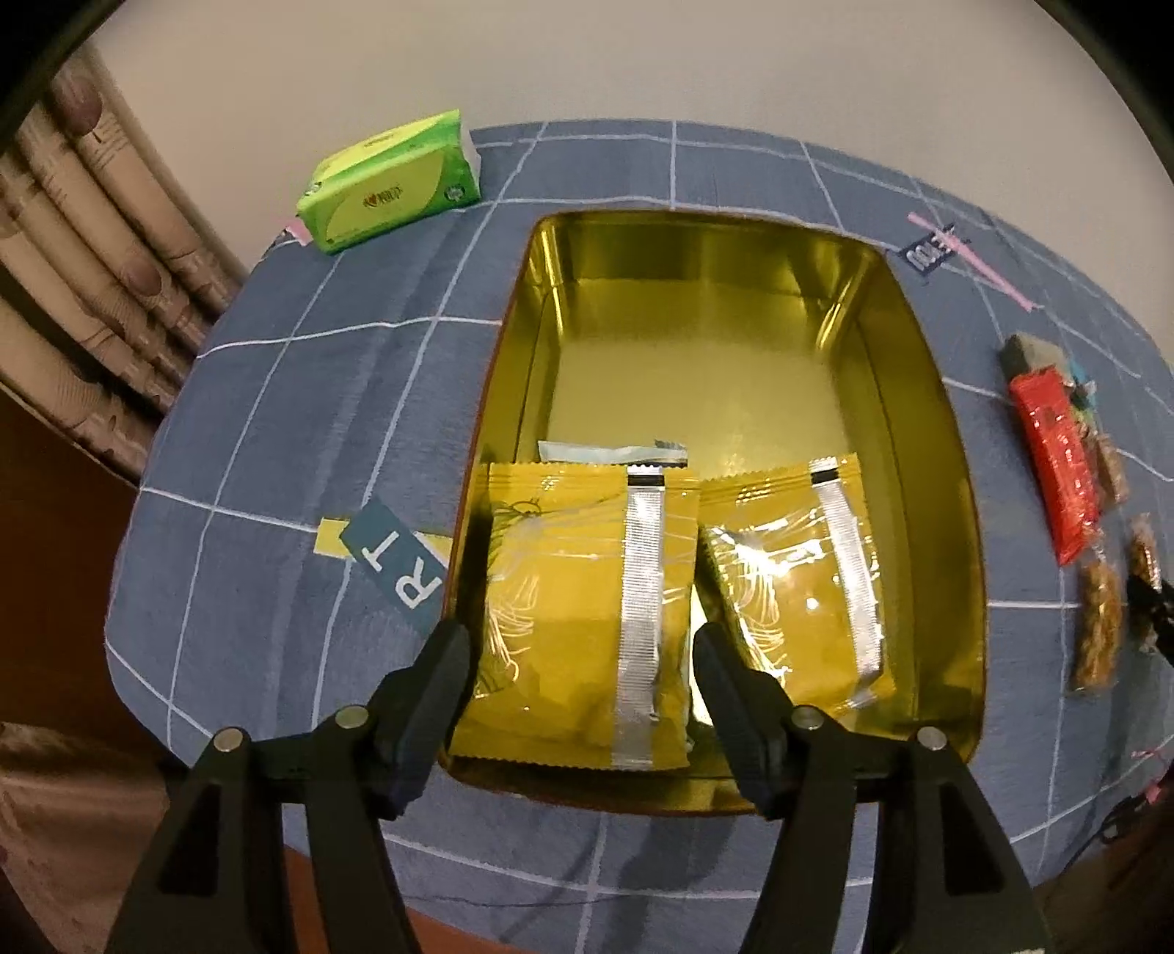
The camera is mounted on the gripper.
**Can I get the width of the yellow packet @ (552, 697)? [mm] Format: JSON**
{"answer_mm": 62}

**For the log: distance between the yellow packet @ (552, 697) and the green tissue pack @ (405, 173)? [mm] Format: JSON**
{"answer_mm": 332}

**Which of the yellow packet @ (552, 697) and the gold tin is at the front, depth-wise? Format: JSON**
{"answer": "yellow packet"}

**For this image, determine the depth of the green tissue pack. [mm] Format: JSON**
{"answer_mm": 236}

